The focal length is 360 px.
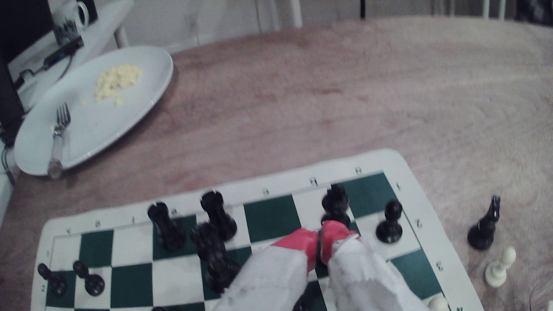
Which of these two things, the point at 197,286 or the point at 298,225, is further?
the point at 298,225

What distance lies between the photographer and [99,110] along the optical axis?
1.223 ft

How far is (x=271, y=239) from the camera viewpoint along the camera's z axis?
240 mm

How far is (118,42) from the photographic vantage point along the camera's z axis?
37.08 inches

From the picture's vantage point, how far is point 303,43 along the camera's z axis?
1.482ft

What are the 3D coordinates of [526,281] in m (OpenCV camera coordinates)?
(0.171, 0.086, 0.184)

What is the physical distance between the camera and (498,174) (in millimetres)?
260

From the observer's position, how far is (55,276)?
0.675ft

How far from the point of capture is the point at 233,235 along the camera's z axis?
0.797 ft

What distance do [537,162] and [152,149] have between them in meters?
0.38

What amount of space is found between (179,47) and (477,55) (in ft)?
6.08

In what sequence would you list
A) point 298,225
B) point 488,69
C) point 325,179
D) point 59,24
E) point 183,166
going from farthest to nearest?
point 59,24 → point 488,69 → point 183,166 → point 325,179 → point 298,225

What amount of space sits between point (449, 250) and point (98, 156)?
337 millimetres

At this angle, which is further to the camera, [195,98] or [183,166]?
[195,98]

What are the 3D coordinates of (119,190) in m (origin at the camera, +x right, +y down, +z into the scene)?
(-0.155, 0.025, 0.287)

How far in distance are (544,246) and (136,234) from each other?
32.6cm

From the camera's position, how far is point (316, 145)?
1.000ft

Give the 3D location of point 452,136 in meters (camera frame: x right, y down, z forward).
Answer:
(0.150, -0.025, 0.299)

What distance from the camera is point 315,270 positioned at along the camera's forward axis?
21.7 cm

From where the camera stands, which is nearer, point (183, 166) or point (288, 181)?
point (288, 181)

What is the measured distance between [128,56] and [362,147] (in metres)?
0.36

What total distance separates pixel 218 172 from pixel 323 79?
164 mm

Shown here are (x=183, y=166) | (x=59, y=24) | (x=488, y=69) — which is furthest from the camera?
(x=59, y=24)
